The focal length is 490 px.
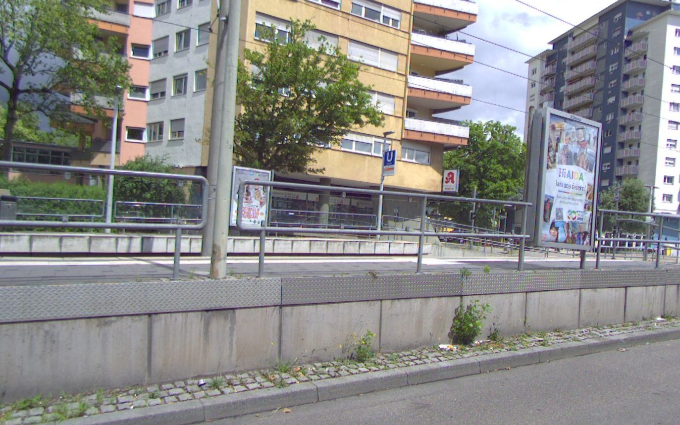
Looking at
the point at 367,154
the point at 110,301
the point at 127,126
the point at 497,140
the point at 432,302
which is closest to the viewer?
the point at 110,301

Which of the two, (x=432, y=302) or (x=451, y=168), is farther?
(x=451, y=168)

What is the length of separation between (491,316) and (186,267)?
3.78 metres

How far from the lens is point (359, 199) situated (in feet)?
120

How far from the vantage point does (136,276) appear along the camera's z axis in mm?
4177

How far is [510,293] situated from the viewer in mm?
6387

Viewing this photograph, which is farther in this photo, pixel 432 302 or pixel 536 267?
pixel 536 267

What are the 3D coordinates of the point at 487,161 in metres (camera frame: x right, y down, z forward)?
(12.43, -4.11, 41.49)

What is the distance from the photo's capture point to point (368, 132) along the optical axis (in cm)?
3204

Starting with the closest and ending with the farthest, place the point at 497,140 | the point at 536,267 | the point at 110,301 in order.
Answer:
the point at 110,301
the point at 536,267
the point at 497,140

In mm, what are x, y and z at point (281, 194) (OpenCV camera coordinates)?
(-3995, -1142, 33399)

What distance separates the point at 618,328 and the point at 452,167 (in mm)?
27810

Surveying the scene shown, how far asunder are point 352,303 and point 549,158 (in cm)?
377

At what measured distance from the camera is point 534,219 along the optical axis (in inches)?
267

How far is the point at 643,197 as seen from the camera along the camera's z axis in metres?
62.7

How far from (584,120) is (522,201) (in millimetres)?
1718

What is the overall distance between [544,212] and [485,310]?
1763 mm

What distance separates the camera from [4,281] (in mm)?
3708

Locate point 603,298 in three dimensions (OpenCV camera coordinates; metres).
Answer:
(4.07, 1.28, 7.52)

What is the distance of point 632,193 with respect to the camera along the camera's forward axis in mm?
61449

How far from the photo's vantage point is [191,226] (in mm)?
4337

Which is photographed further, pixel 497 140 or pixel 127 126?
pixel 497 140

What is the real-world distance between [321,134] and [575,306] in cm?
2036
